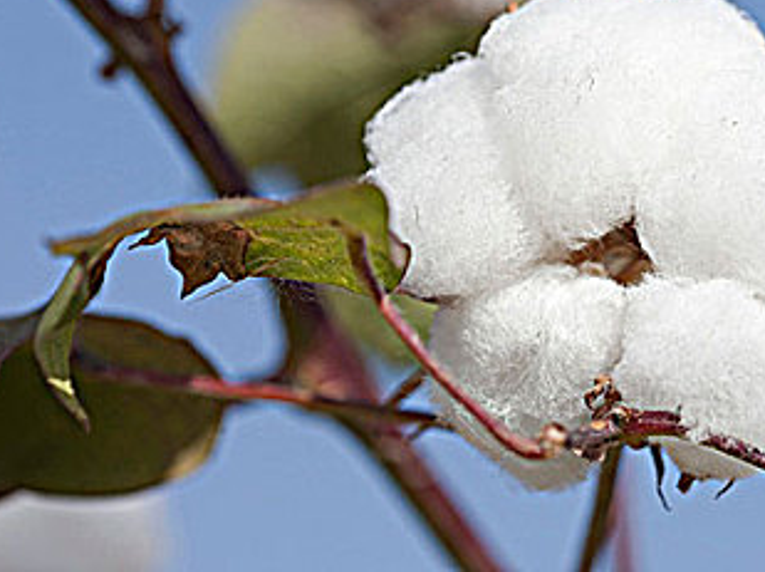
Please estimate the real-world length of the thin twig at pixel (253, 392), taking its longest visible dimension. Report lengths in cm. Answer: 5.5
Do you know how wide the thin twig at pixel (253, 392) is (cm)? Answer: 0.3
